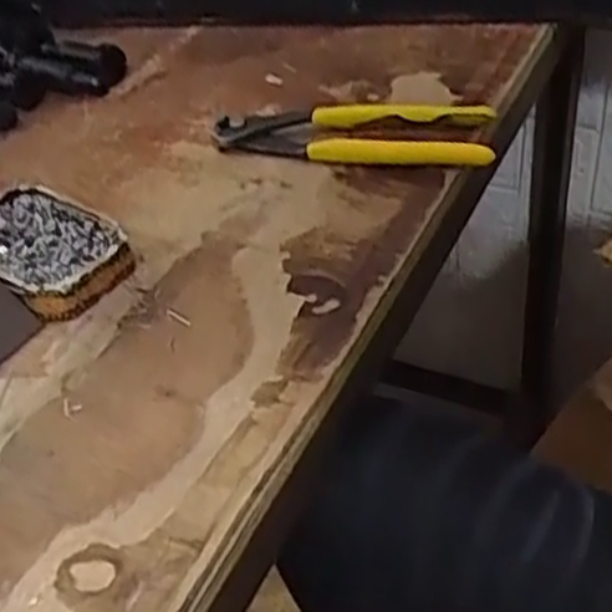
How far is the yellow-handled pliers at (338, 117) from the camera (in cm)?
52.8
